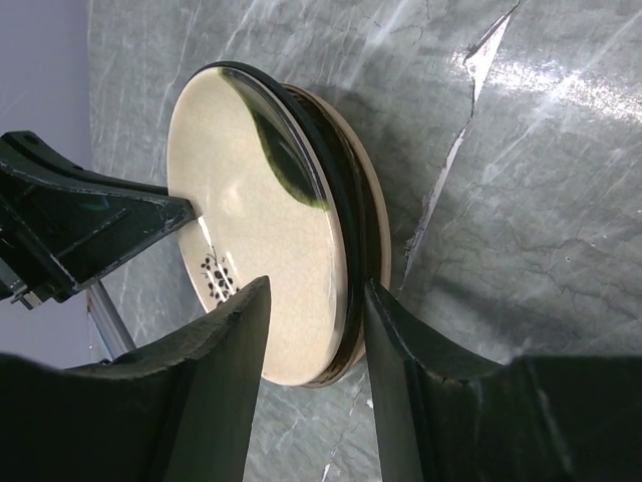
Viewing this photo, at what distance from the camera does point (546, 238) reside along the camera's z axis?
0.417 ft

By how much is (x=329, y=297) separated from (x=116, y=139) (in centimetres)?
37.9

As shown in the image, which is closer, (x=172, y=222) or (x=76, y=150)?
(x=172, y=222)

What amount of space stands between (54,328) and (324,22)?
0.711m

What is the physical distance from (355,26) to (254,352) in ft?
0.464

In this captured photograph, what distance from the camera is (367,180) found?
151mm

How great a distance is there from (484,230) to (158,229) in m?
0.185

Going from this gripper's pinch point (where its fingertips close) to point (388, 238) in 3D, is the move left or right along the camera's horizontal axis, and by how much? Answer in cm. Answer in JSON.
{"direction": "right", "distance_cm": 2.9}

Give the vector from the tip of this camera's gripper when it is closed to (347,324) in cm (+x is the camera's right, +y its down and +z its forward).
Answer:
(1.3, 1.6, 0.8)

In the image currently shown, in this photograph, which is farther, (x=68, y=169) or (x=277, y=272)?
(x=68, y=169)

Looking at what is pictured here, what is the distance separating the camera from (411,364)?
71 mm

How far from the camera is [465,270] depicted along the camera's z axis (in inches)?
5.90

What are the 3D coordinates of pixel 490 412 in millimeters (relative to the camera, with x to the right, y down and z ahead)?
(16, 17, 38)

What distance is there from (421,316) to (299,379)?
0.206 ft

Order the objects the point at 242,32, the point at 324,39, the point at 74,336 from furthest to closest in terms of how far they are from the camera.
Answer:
1. the point at 74,336
2. the point at 242,32
3. the point at 324,39

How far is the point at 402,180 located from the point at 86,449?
142mm

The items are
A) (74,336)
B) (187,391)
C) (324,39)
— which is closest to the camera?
(187,391)

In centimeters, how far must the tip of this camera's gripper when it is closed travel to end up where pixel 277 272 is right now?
6.3

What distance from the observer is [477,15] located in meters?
0.132

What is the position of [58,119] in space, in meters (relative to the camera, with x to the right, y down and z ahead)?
(-0.357, -0.157, 0.515)

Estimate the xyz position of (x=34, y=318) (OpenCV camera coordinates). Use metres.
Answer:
(-0.478, 0.130, 0.633)

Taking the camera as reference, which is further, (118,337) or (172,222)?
(118,337)

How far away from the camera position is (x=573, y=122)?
0.382 ft

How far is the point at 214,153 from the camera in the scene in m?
0.212

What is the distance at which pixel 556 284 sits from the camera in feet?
0.416

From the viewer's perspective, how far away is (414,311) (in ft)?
0.559

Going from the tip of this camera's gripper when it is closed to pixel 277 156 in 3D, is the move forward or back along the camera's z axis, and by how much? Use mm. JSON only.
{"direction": "forward", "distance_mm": 34}
